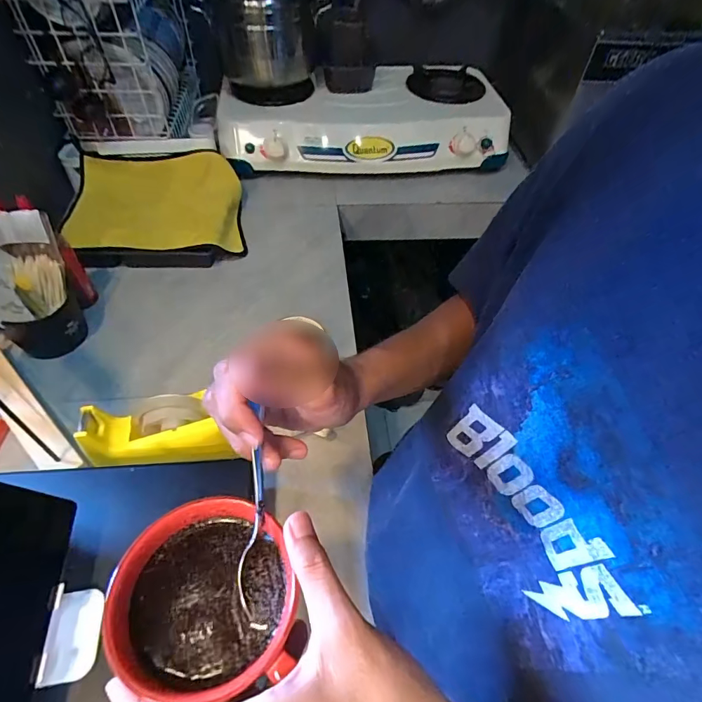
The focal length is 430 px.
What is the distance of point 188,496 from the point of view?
1.567 feet

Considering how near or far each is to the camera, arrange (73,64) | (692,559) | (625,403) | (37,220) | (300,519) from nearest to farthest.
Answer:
(692,559) < (625,403) < (300,519) < (37,220) < (73,64)

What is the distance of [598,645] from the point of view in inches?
8.25

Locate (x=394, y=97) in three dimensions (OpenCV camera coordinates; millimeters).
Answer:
(112, -647, 1089)

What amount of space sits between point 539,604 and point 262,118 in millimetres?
1038

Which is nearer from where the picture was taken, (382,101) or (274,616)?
(274,616)

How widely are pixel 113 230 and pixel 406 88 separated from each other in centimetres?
80.3

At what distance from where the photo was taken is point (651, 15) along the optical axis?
0.951 m

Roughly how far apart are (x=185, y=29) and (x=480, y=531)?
1285mm

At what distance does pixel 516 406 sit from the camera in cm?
27.0

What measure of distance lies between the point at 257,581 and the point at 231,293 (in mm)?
647

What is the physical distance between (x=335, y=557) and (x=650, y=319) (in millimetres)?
467

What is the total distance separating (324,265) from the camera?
0.884 metres

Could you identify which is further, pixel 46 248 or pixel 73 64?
pixel 73 64

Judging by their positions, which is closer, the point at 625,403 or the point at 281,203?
the point at 625,403

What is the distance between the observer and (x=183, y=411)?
0.526 metres

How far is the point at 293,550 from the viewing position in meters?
0.224

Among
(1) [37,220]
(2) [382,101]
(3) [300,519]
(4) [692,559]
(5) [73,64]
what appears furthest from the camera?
(2) [382,101]

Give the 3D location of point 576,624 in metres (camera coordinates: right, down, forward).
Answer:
(0.117, 0.142, 0.222)

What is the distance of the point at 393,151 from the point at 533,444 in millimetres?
934

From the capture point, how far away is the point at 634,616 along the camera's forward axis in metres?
0.194

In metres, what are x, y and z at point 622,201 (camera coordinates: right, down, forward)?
(0.143, -0.079, 0.226)

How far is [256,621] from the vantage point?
22.0 centimetres
